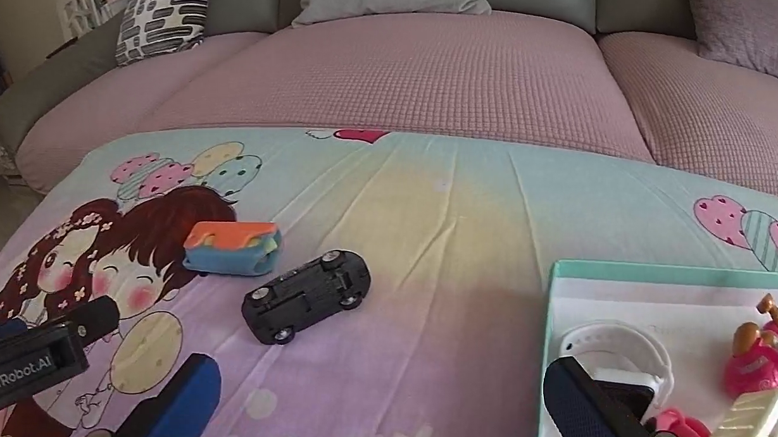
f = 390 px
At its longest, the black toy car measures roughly 2.9 inches.
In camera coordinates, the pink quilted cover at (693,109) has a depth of 13.4 inches.
